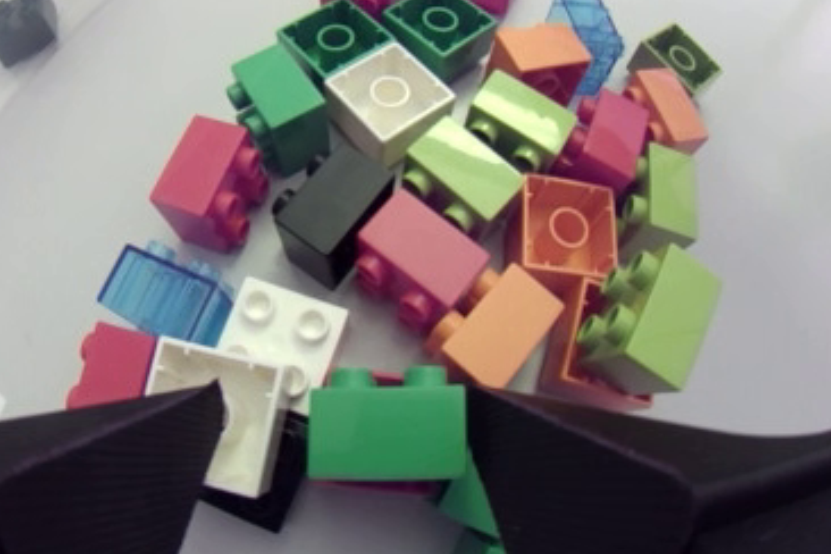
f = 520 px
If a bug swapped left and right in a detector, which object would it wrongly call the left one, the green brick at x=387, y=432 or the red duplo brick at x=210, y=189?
the green brick
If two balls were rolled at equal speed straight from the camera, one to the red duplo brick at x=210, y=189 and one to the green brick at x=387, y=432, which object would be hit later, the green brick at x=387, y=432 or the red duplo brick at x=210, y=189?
the red duplo brick
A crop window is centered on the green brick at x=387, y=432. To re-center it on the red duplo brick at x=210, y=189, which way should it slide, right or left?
left
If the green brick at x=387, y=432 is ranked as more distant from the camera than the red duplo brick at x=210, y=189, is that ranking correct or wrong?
wrong
